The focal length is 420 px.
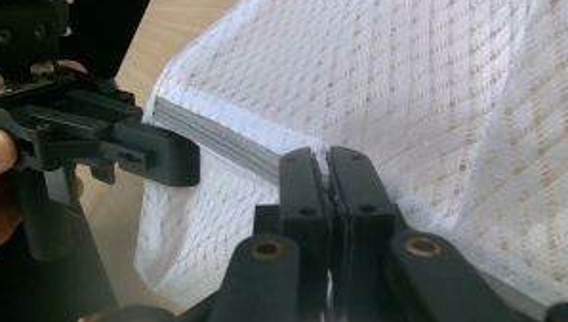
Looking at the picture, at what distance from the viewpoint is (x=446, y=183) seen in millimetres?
117

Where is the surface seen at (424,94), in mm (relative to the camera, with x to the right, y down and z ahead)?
(50, -24, 147)

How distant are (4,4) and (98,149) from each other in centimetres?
8.0

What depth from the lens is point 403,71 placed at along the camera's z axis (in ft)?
0.50

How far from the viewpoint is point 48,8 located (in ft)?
0.64

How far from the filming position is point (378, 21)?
0.537ft

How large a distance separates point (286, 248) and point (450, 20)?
0.12m

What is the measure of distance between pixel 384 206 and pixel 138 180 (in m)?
0.29

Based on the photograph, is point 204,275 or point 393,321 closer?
point 393,321

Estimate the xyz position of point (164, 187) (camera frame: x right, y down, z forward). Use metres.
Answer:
(-0.050, 0.011, 0.176)

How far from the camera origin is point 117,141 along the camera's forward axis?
0.568 feet

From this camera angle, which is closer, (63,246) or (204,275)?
(204,275)

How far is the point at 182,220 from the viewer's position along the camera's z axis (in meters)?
0.18

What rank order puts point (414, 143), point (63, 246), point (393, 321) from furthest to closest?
1. point (63, 246)
2. point (414, 143)
3. point (393, 321)

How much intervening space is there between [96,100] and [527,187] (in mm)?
180

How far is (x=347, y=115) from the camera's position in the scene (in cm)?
15.7

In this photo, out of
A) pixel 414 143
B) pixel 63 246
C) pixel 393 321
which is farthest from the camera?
pixel 63 246

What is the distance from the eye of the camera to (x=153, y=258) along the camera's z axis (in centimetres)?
17.8

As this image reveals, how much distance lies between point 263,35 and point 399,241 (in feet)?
0.43

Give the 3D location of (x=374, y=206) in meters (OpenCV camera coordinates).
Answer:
(0.017, 0.009, 0.077)

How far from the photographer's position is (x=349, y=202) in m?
0.08

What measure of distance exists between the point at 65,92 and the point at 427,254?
0.639 ft

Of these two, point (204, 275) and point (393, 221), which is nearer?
point (393, 221)
